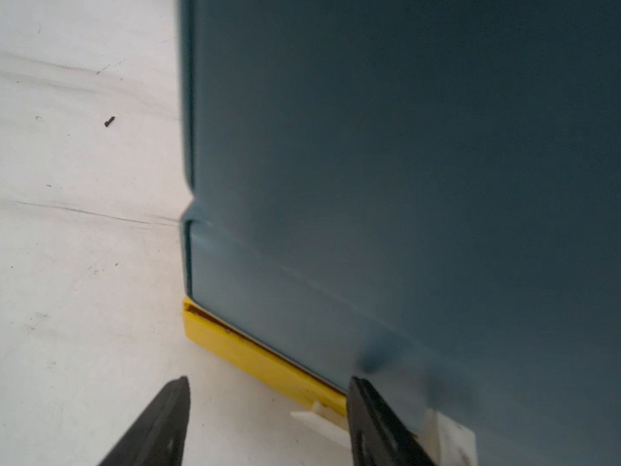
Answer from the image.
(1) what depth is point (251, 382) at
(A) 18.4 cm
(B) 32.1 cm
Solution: (A) 18.4 cm
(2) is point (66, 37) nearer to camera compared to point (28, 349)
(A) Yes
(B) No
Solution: (B) No
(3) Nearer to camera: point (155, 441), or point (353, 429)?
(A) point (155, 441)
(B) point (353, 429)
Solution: (A) point (155, 441)
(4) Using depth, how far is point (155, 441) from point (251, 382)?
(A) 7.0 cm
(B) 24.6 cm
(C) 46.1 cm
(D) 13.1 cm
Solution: (D) 13.1 cm
